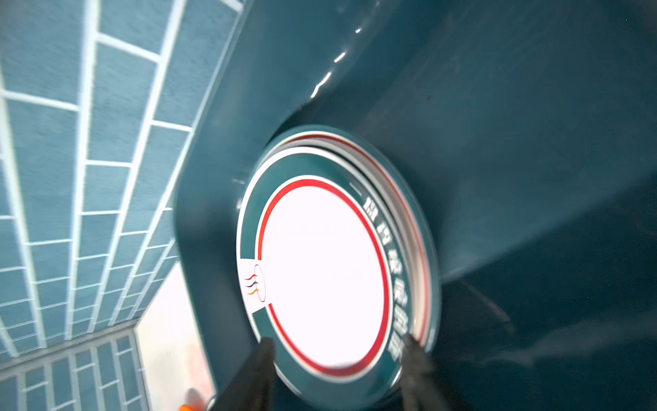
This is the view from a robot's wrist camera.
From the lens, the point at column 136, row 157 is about 247 millimeters away.
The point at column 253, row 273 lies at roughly 219 millimeters from the camera.
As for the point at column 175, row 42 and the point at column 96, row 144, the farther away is the point at column 96, row 144.
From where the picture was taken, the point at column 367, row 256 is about 142 millimeters away.
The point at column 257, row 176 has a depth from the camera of 198 millimeters.
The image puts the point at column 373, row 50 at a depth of 160 millimeters.
